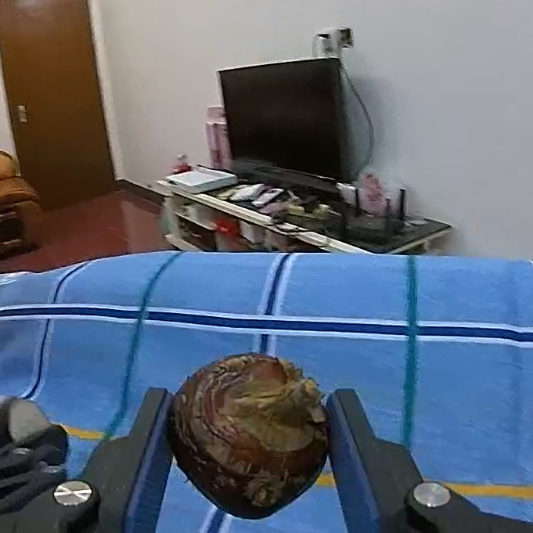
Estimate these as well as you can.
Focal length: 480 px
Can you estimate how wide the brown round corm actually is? 0.039 m
